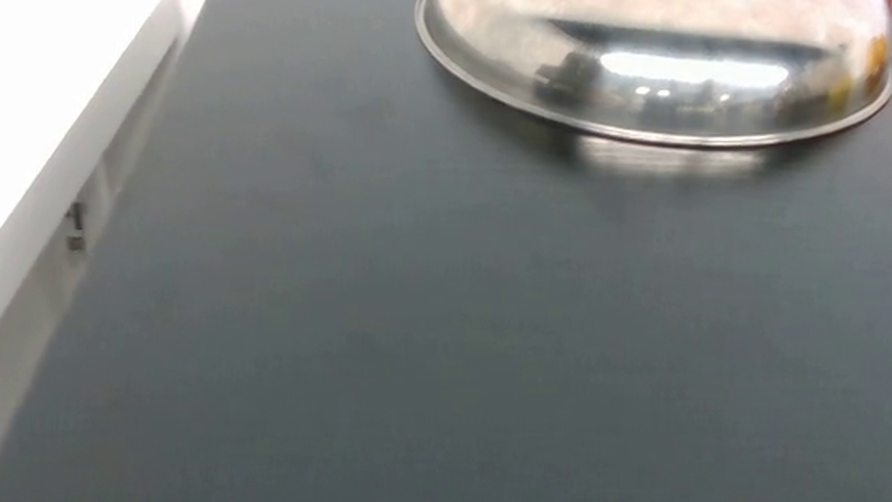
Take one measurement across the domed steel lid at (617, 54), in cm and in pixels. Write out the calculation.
Actual size: about 20.5 cm
Opposite edges: (433, 54), (887, 54)
Apparent size = 887 - 433 = 454 px
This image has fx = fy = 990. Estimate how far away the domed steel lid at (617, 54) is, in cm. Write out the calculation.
Distance from the camera = focal length * actual size / apparent size = 990 * 20.5 / 454 = 44.7 cm
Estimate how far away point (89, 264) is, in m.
0.329
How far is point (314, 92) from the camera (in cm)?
42.8
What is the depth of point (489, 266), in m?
0.337
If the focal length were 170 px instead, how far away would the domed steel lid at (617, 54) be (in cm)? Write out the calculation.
Distance from the camera = focal length * actual size / apparent size = 170 * 20.5 / 454 = 7.7 cm
